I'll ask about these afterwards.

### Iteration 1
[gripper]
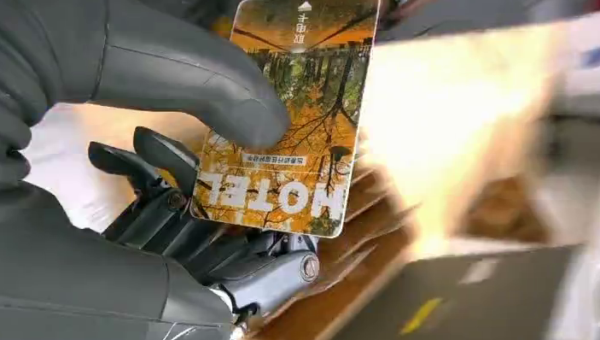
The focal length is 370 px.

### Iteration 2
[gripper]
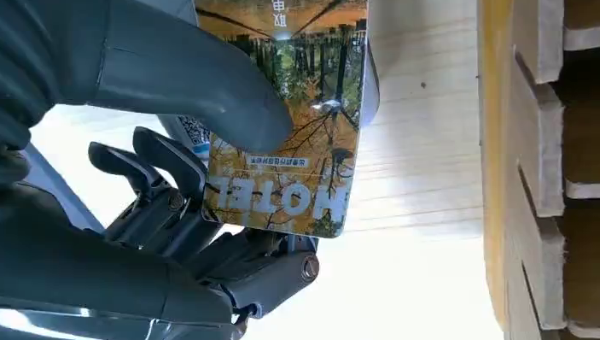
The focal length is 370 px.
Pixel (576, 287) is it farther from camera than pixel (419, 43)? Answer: No.
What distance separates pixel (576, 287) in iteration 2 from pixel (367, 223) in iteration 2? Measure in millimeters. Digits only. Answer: 128
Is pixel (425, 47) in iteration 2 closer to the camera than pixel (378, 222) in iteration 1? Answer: Yes.
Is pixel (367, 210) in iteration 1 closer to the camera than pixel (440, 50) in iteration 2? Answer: No.
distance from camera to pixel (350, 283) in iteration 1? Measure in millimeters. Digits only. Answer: 317
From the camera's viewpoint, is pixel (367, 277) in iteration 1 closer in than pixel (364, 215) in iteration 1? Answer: Yes.
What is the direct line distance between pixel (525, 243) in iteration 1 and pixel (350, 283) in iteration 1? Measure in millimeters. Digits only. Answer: 561
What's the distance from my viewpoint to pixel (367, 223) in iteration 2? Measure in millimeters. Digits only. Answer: 212
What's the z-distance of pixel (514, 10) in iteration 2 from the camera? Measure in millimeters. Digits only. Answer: 83
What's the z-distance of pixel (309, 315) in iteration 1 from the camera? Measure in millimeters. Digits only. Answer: 290
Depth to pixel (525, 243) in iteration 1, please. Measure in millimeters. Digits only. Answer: 719
